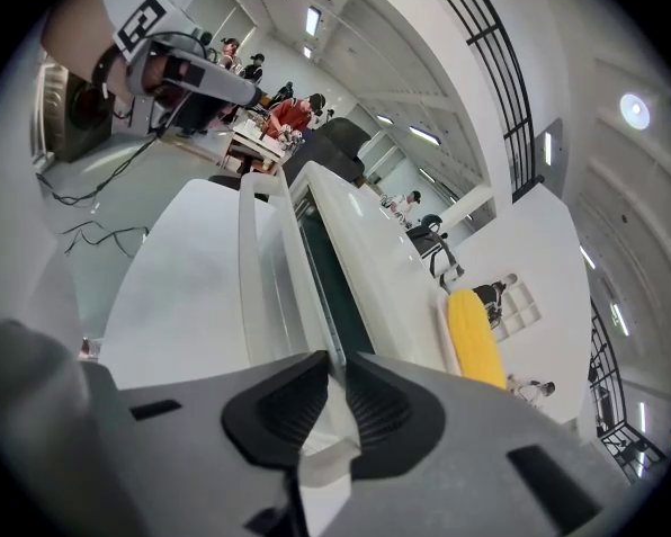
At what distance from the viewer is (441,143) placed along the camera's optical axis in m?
3.167

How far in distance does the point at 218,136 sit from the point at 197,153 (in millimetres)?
1142

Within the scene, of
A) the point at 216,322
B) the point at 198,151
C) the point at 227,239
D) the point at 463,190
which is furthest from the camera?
the point at 463,190

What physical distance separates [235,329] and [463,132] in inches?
154.68

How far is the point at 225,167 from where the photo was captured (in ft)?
5.723

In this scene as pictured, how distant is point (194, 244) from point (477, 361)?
502mm

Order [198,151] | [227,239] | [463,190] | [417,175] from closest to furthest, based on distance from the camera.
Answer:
[227,239] → [198,151] → [463,190] → [417,175]

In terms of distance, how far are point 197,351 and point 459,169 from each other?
5.195 m

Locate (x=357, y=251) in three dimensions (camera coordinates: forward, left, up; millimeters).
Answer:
(150, -20, 15)

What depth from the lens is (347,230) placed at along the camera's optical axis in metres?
0.161

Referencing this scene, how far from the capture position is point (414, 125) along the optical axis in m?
3.531

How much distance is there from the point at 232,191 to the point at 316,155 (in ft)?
2.357

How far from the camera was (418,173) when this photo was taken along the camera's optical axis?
5.690m

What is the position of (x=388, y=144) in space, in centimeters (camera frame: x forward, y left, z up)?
(550.8, -207.9, 479.8)

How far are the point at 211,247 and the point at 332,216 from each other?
1.001 ft

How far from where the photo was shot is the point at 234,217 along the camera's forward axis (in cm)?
40.4

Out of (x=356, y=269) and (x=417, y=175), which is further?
(x=417, y=175)

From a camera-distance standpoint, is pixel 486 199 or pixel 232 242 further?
pixel 486 199

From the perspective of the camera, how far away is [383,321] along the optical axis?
124 mm

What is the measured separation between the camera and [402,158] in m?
5.701

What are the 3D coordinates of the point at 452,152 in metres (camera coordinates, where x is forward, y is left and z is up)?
(3.120, -2.830, 2.803)

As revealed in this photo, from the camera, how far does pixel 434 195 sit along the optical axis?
556.1 centimetres
